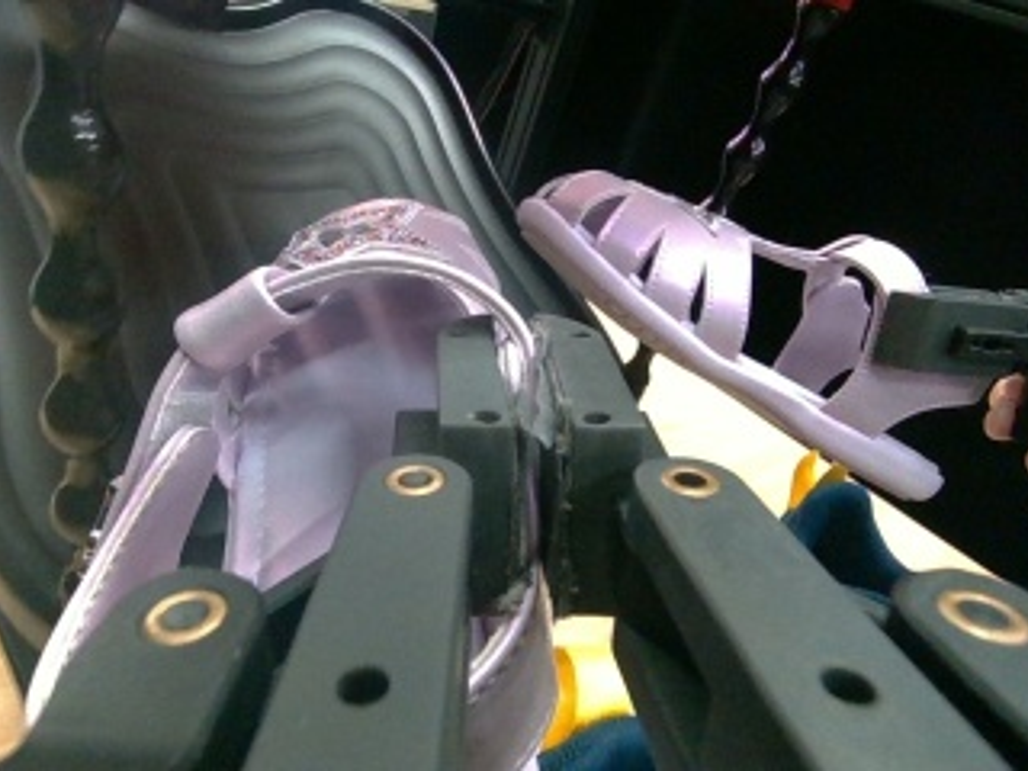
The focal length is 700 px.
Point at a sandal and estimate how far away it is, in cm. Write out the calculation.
Position in the image: (650, 255)
Edge pixels: (568, 176), (948, 404)
Size in pixels = √((948 - 568)² + (404 - 176)²) = 443 px
Actual size ≈ 14.5 cm
Distance = focal length · actual size / size in pixels = 700 · 14.5 / 443 = 22.9 cm
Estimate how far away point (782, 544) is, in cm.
6.7
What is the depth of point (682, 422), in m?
0.560
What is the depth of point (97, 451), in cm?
14.8
